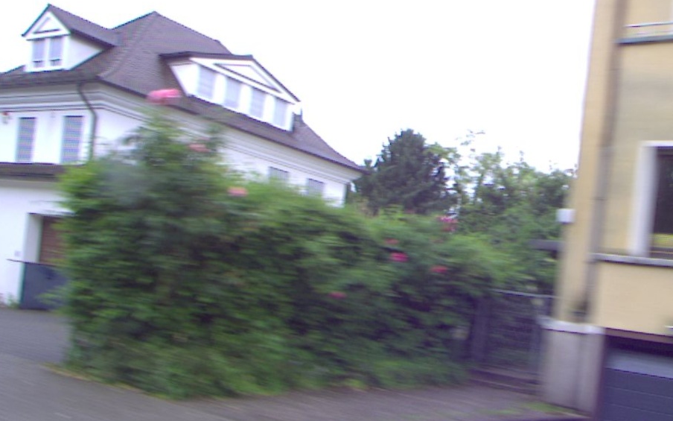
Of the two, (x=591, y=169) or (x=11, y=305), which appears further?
(x=11, y=305)

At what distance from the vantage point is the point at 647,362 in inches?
367

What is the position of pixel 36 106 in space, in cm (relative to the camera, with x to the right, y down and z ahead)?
(-912, -294, 2580)

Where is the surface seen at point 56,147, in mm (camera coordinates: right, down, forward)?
(-8339, -1699, 24989)

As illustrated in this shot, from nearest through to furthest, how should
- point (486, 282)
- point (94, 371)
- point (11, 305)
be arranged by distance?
point (94, 371) < point (486, 282) < point (11, 305)

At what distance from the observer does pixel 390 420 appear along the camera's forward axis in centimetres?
792

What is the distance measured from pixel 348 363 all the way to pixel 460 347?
3244mm

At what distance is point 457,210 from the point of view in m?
43.2

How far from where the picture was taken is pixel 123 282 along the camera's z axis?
9.22m

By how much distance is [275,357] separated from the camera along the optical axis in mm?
9189

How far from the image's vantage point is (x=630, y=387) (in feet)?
30.8

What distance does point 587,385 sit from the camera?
954 cm

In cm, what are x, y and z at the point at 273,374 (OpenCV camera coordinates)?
(-77, 196, 929)

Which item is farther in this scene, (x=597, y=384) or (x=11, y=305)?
(x=11, y=305)

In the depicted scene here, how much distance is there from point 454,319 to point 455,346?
116 cm

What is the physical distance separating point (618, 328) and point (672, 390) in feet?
3.51

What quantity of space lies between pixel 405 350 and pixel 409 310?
2.11 ft

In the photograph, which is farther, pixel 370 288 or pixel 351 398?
pixel 370 288

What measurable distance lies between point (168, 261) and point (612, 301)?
5.65 m

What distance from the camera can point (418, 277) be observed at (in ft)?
37.2

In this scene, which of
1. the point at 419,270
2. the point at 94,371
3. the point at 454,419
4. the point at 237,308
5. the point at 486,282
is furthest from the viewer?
the point at 486,282

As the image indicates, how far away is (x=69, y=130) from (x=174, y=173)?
17.7m

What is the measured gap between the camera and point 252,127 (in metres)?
27.8
